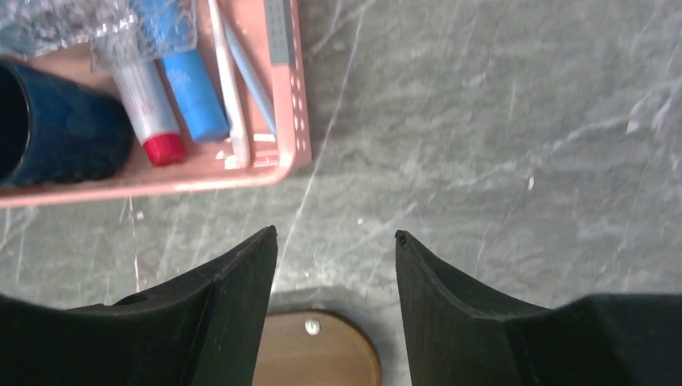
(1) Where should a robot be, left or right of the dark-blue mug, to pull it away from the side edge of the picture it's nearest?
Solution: right
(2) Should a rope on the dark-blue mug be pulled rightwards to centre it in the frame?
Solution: yes
